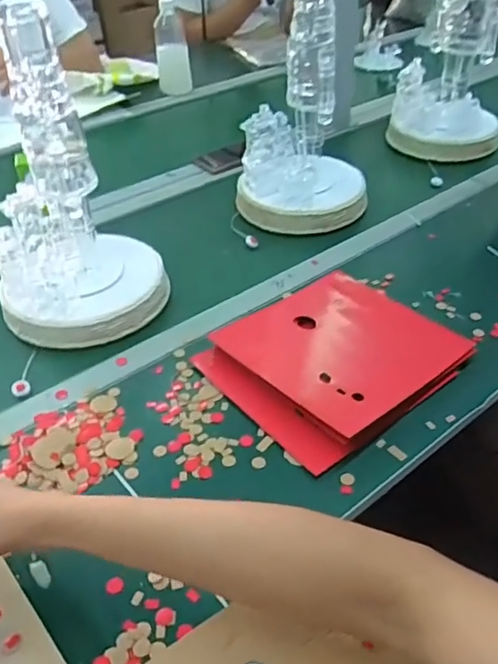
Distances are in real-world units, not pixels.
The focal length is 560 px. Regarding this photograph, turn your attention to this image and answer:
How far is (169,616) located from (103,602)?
0.058 m

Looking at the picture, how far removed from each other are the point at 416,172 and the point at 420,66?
19.9 centimetres

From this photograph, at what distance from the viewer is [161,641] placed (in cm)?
41.8

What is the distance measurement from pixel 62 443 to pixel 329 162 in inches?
25.08

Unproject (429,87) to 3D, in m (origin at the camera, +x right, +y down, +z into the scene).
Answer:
(0.355, -0.471, 1.138)

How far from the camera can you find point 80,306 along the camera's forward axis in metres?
0.711

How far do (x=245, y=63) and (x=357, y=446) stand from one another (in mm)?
1429

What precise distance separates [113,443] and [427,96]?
3.073ft

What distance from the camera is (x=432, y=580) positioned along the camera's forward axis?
27.8 cm

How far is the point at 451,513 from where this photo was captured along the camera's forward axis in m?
1.064

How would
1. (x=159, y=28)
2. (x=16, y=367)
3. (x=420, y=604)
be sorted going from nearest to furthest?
(x=420, y=604)
(x=16, y=367)
(x=159, y=28)

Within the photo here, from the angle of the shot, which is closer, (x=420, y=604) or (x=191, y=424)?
(x=420, y=604)

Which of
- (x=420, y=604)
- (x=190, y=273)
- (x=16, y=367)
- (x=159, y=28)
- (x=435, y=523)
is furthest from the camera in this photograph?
(x=159, y=28)

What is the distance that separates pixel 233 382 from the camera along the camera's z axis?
0.637m

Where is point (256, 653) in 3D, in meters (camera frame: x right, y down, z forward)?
(0.005, 0.222, 0.364)

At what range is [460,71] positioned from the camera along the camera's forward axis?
113.6 cm

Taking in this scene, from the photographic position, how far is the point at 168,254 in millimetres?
889

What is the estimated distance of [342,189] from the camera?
0.934 metres

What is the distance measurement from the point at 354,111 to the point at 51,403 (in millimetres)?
936

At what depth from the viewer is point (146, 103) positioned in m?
1.397

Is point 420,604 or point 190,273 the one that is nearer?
point 420,604

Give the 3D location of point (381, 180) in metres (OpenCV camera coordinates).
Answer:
(0.298, -0.331, 1.282)

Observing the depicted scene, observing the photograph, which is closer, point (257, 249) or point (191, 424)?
point (191, 424)
